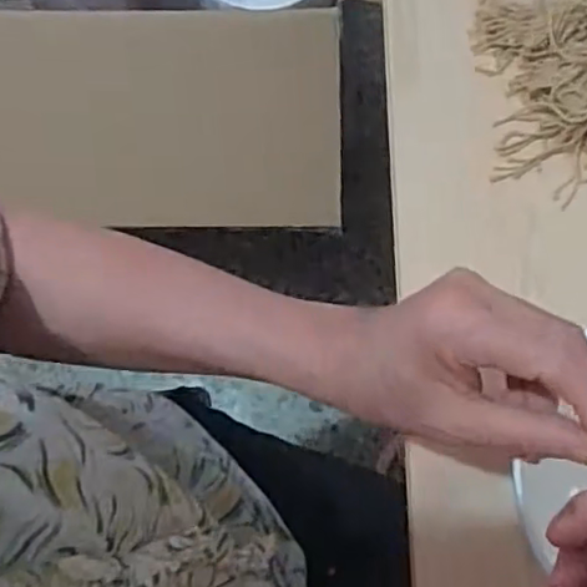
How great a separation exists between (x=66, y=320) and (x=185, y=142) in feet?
1.51

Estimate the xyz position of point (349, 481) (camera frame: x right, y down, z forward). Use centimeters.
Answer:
(4.8, 15.2, 62.5)

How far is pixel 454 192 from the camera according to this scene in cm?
54.1

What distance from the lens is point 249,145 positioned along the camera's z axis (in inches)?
32.69

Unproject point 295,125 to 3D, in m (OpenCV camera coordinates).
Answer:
(0.005, -0.184, 0.820)

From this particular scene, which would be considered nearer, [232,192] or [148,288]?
[148,288]

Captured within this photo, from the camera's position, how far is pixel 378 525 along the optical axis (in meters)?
0.61

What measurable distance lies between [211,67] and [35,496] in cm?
59.7

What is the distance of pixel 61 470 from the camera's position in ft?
1.07

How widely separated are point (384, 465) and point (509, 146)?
0.899 feet

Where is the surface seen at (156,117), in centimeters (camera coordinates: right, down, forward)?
(-14.5, -19.2, 83.5)

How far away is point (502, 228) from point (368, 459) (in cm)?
22.1

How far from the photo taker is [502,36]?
0.55 meters

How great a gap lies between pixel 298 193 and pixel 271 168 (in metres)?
0.04

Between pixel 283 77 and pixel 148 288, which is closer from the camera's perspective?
pixel 148 288

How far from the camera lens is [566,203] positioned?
528 millimetres

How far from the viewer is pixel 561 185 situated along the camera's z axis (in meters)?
0.53

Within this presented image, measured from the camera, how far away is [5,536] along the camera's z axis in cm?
29.7

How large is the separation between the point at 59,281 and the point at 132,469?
10.6 centimetres

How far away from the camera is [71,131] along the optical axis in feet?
2.79
